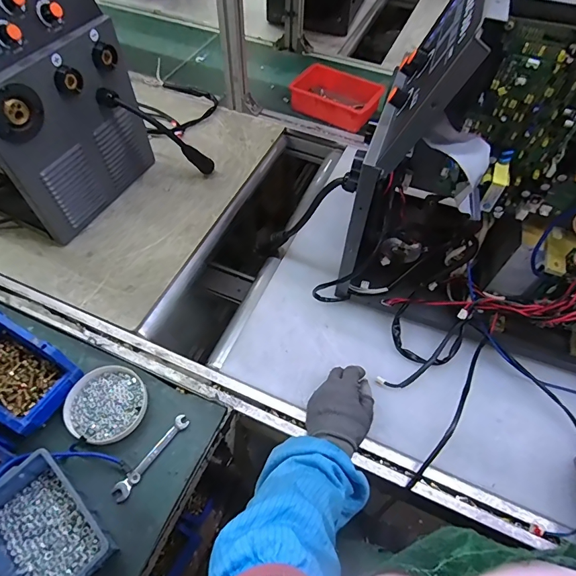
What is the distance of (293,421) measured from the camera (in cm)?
56.6

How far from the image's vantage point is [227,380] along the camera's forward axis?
59.8 cm

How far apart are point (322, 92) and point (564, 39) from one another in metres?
0.694

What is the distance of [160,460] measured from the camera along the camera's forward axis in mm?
514

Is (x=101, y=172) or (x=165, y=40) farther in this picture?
(x=165, y=40)

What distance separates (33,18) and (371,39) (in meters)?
1.519

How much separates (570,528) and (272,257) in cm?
58.9

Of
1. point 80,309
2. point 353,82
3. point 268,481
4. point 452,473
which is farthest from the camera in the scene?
point 353,82

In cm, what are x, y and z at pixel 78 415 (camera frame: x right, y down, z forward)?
(-28.2, 17.3, 53.1)

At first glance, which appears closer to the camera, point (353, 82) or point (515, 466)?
point (515, 466)

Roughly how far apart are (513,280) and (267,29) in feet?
3.368

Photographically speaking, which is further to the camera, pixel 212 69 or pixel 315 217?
pixel 212 69

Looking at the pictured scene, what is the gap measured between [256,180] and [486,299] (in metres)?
0.534

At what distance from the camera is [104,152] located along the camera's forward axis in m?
0.714

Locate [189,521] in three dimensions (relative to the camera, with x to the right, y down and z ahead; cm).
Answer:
(-19.5, 46.3, 77.8)

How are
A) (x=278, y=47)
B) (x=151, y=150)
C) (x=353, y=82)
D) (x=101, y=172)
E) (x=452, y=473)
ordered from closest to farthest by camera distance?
(x=452, y=473)
(x=101, y=172)
(x=151, y=150)
(x=353, y=82)
(x=278, y=47)

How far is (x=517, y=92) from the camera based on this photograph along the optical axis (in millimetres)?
412

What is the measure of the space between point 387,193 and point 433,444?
0.352 meters

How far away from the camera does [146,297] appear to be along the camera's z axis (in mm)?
670

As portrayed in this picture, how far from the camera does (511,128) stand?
0.444 m

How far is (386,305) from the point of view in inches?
25.64

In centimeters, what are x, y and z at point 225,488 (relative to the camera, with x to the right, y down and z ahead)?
(-13.7, 43.7, 85.9)

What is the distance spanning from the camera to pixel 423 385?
1.931 feet
